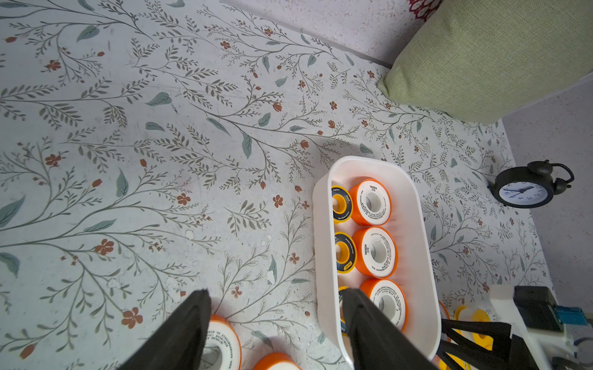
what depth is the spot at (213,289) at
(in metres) About 0.247 metres
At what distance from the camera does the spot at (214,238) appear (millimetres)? About 261 millimetres
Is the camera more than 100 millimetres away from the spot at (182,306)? No
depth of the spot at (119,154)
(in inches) About 9.7 inches
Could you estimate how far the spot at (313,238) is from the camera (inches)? About 12.1 inches
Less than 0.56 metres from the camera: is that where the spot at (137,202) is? Yes
